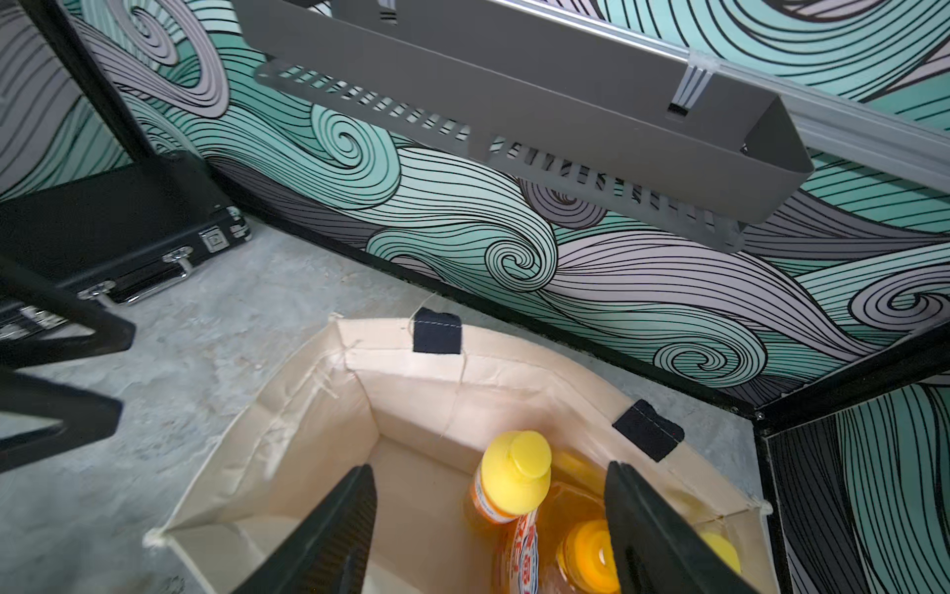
What move in the plane perpendicular to the gripper's axis makes the tool tip face the yellow cap at (585, 553) head-on? Answer: 6.3cm to the right and 14.1cm down.
8cm forward along the gripper axis — would that still leave it short of the yellow cap at (585, 553)? Reply YES or NO. Answer: NO
